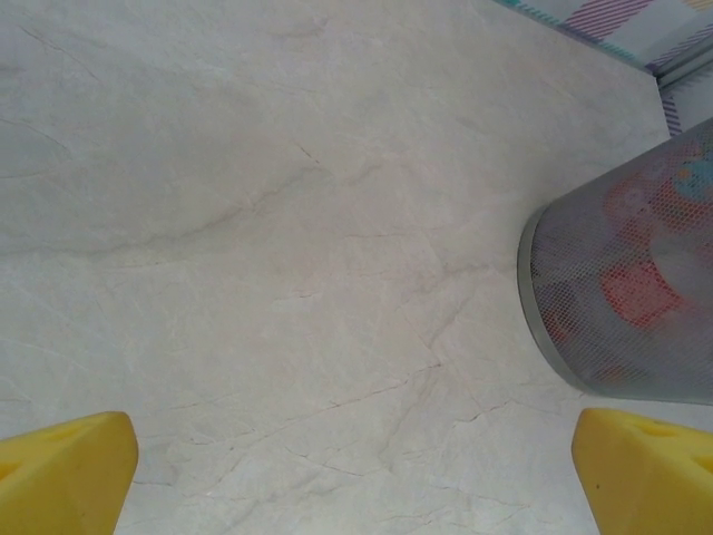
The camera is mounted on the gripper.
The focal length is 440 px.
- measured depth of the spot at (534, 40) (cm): 54
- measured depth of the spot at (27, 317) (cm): 24
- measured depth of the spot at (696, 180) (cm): 29
